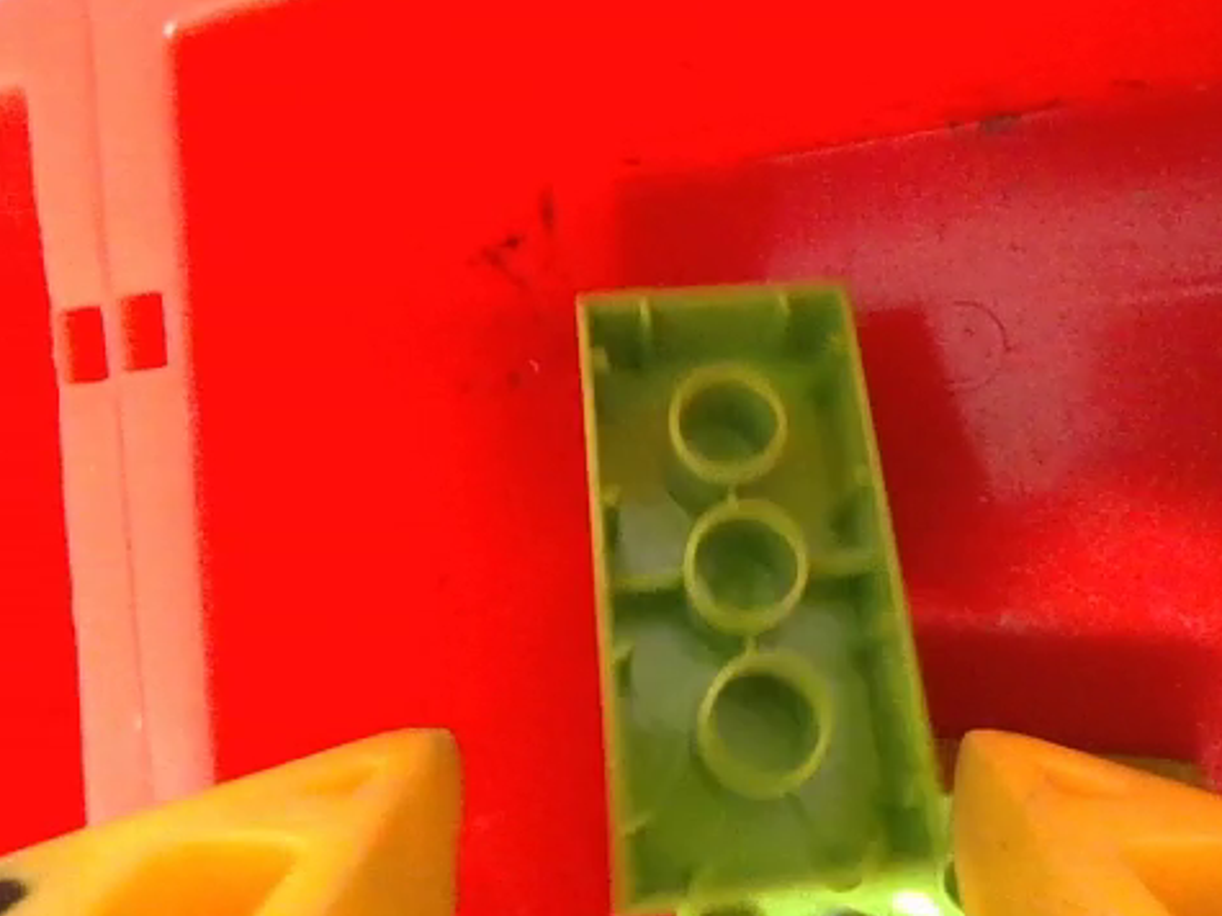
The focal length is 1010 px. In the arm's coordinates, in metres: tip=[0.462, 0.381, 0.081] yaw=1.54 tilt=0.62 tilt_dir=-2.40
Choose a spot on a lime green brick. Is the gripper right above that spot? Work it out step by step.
Lime green brick: at (767, 742)
Going straight down, the gripper lands at: (738, 758)
Error right in the picture ≈ 0.001 m
Error up in the picture ≈ 0.001 m
Picture right, in the arm's axes = (cos(yaw), sin(yaw)) = (cos(1.54), sin(1.54)) = (0.031, 1.000)
Picture up, in the arm's axes = (-sin(yaw), cos(yaw)) = (-1.000, 0.031)
Move = error right · picture right + error up · picture up = 0.001 · (0.031, 1.000) + 0.001 · (-1.000, 0.031) = (-0.001, 0.001) m
New position = tip + move = (0.462, 0.381) + (-0.001, 0.001) = (0.461, 0.382) m
Distance to move = √((-0.001)² + 0.001²) = 0.001 m
Lined up (within 0.02 m)? 0.001 < 0.02, so yes
